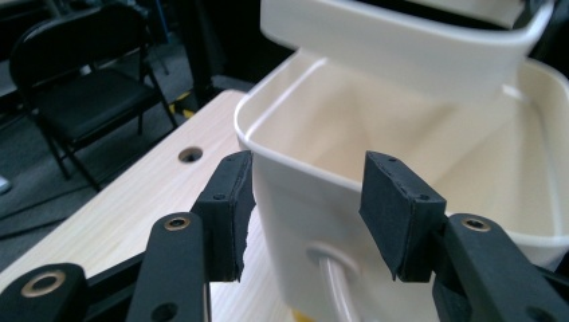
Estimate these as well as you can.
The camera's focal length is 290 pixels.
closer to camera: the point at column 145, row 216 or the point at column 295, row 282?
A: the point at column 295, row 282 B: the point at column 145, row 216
A
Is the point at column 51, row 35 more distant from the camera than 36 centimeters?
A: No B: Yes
B
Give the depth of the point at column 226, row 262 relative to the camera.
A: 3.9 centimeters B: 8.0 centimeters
B
